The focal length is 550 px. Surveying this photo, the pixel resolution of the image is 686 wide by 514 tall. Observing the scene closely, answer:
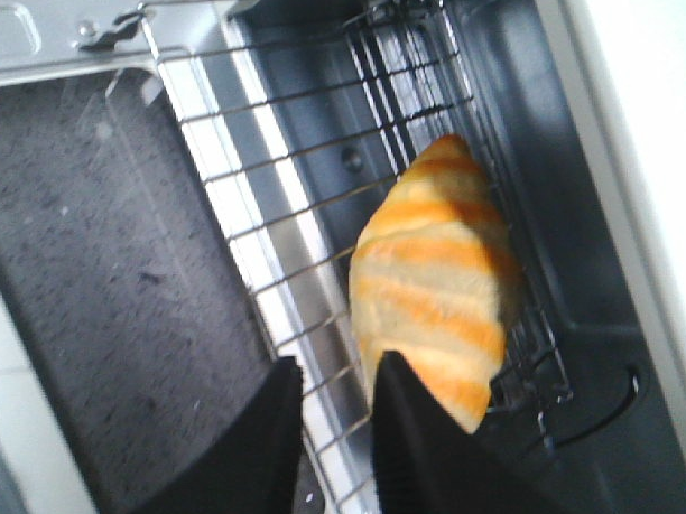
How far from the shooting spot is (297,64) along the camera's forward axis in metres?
0.28

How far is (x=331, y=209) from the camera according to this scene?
0.929 ft

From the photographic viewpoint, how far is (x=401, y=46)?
330mm

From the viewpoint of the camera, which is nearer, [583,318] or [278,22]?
[278,22]

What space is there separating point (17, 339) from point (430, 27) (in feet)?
0.92

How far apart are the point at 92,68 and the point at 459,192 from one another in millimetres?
171

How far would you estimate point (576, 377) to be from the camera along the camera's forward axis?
0.33 metres

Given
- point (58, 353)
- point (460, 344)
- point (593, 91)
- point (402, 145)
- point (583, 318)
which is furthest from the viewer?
point (583, 318)

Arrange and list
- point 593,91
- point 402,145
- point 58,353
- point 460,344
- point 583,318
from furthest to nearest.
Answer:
point 583,318 → point 402,145 → point 58,353 → point 460,344 → point 593,91

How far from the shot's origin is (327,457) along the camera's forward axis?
10.46 inches

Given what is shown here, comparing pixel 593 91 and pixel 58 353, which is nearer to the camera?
pixel 593 91

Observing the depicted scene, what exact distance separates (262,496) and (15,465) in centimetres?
16.8

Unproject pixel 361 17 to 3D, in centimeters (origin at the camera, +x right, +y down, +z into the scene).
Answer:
(1.0, -13.6, 31.2)

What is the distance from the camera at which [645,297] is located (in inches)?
5.54

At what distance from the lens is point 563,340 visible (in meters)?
0.36

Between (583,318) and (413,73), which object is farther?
(583,318)

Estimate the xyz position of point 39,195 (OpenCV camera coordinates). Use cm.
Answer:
(-12.6, -2.6, 23.0)

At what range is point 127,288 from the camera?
24.8 centimetres

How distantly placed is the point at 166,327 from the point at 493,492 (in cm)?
21.5

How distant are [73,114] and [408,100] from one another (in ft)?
0.60

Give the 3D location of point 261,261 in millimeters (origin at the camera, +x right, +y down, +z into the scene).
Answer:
(-37, 2, 251)

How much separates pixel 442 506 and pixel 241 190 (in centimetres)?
20.0

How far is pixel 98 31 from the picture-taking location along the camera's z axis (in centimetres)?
21.5
